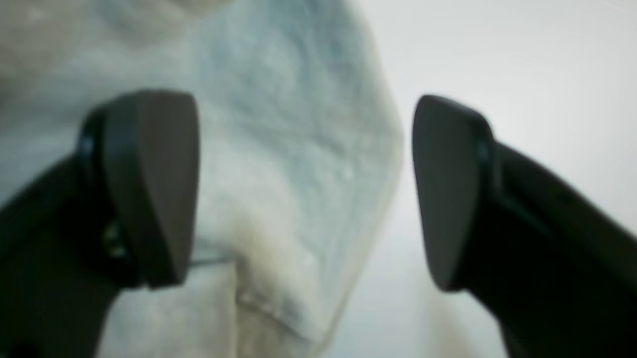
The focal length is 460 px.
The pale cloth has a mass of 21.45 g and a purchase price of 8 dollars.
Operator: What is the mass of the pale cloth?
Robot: 21.45 g
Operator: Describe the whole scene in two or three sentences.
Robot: A blurry close-up shows a pale bluish-grey cloth with folds, lying on a plain whitish surface. Two dark gripper jaws reach in from the left and right sides. The right part of the surface is mostly empty.
Operator: how far away is the spot at (15, 26) from the camera in this shot
Report lengths in mm. Just the number.
Robot: 142
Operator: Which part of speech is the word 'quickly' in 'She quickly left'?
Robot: The word 'quickly' is an adverb.
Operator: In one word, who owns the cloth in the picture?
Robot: Unknown
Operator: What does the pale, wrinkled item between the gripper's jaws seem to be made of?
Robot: Soft fabric
